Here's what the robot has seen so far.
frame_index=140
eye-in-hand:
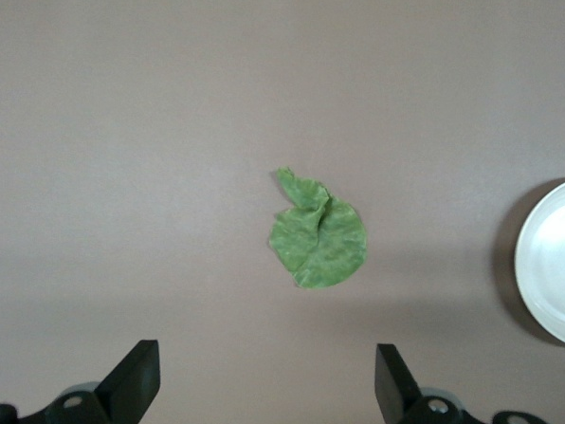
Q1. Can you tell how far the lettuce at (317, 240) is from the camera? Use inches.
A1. Approximately 16.7 inches.

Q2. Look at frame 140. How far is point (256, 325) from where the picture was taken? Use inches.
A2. Somewhere near 17.0 inches.

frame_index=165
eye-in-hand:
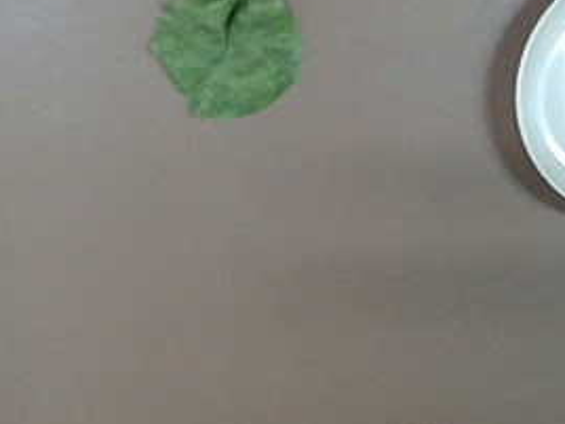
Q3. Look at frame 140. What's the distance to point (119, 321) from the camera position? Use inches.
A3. That's 17.3 inches.

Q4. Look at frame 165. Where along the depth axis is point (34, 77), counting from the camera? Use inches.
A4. 23.8 inches, roughly.

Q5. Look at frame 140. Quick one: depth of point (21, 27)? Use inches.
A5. Roughly 17.9 inches.

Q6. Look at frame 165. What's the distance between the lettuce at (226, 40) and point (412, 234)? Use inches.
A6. I'd say 8.3 inches.

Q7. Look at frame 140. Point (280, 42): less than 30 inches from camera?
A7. yes

